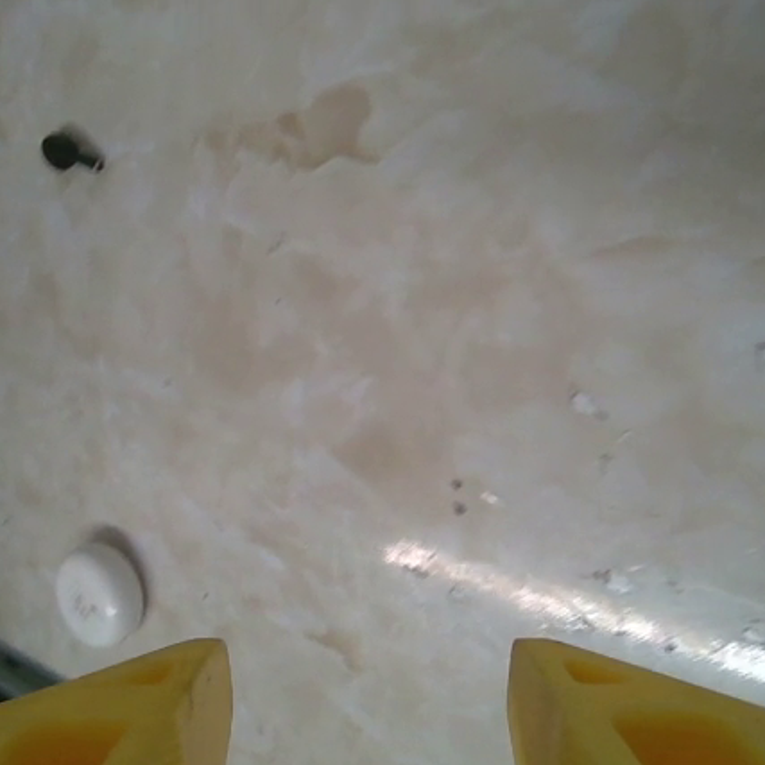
Along where the gripper points, the separation between its tips and the brownish stain at 314,131 is 0.196 m.
To be level with the black earbud at 67,149, the gripper must still advance 0.259 m.
In this image, the black earbud at 67,149 sits on the gripper's left.
Relative to the gripper, the brownish stain at 314,131 is on the left.
